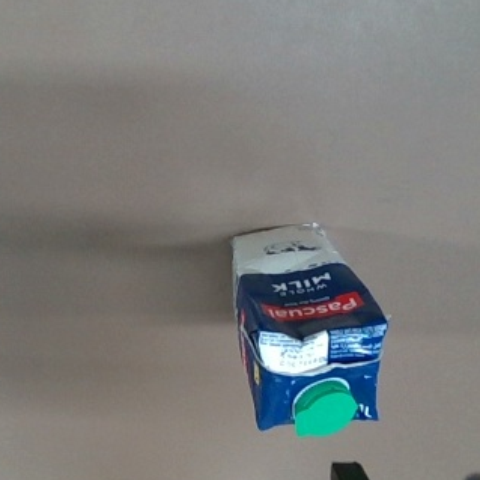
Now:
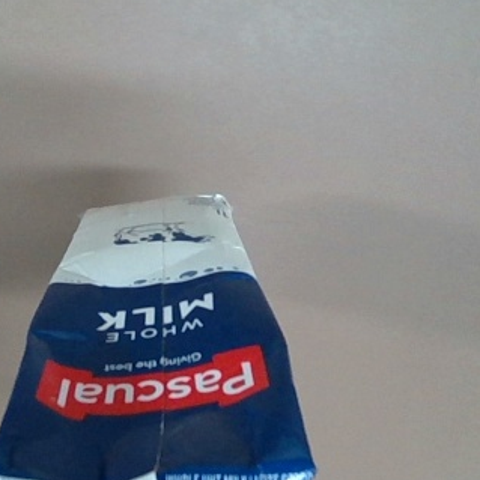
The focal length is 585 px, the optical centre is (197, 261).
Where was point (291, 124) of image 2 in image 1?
[401, 105]
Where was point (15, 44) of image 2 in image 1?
[139, 58]
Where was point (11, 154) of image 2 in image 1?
[139, 159]
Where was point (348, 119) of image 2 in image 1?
[458, 95]
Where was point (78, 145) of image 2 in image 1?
[200, 145]
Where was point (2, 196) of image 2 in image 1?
[133, 198]
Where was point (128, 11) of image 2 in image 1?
[240, 16]
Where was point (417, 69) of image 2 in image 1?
out of view
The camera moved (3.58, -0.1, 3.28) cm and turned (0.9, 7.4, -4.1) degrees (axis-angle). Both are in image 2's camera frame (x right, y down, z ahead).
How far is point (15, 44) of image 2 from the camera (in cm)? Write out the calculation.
Match in image 1: (139, 58)
Lens distortion: small
Without the rotation = (139, 58) rotated by (-0.9, -7.4, 4.1) degrees = (77, 58)
Shift in x = 77 - 15 = 62 px
Pixels from centre = 77 - 197 = -120 px
Depth = (focal length · move right - pixels from centre · move ahead) / shift = (585 · 3.58 - (-120) · 3.28) / 62 = (2094.3 - (-393.6)) / 62 = 2487.9 / 62 = 40.1 cm
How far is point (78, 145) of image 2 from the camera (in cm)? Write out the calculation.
Match in image 1: (200, 145)
Lens distortion: small
Without the rotation = (200, 145) rotated by (-0.9, -7.4, 4.1) degrees = (132, 152)
Shift in x = 132 - 78 = 54 px
Pixels from centre = 132 - 197 = -65 px
Depth = (focal length · move right - pixels from centre · move ahead) / shift = (585 · 3.58 - (-65) · 3.28) / 54 = (2094.3 - (-213.2)) / 54 = 2307.5 / 54 = 42.7 cm
